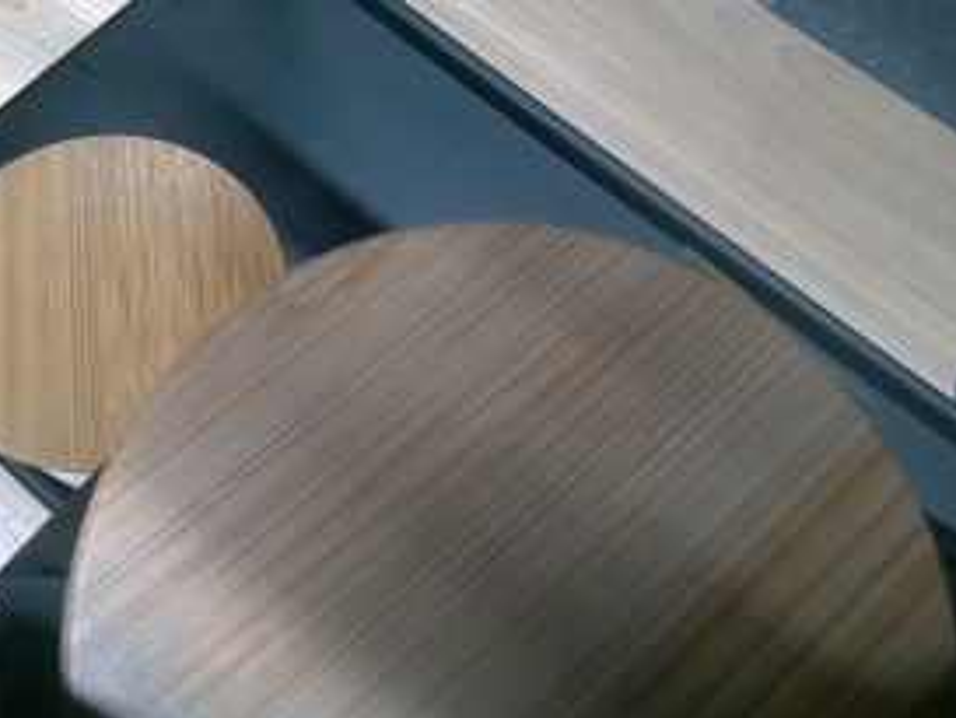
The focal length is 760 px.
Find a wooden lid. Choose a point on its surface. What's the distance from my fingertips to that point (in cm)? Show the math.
Where the fingertips would meet: at (451, 465), depth ~ 11.2 cm
Wooden lid: at (509, 579), depth ~ 6.6 cm
Forward = object depth - fingertip depth = 6.6 - 11.2 = -4.6 cm
Right of the fingertips ~ 0.1 cm
Down from the fingertips ~ 0.7 cm
Total distance = sqrt(forward**2 + right**2 + down**2) = sqrt((-4.6)**2 + 0.1**2 + 0.7**2) = 4.7 cm
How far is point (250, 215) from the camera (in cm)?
13.7
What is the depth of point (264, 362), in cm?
7.4
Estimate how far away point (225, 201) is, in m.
0.14
